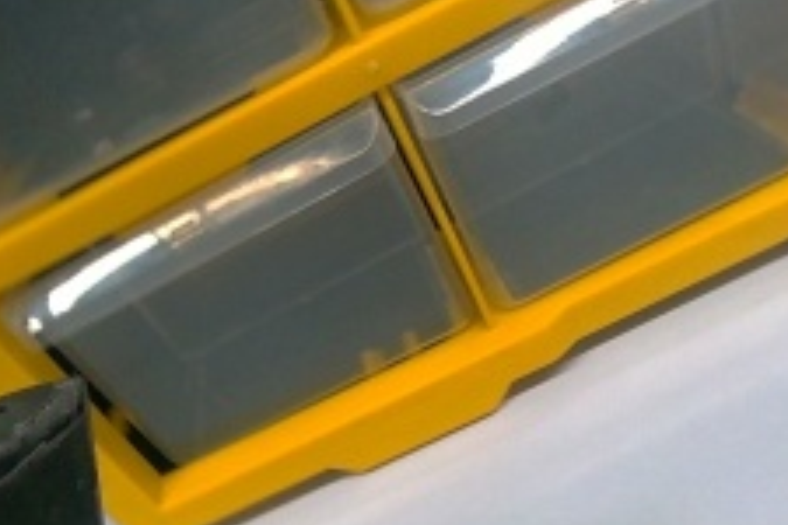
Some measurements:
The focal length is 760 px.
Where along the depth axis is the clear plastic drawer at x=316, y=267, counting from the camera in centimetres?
Maybe 22.2 centimeters.
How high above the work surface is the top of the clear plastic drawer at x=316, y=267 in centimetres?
Its top is 10.2 centimeters up.
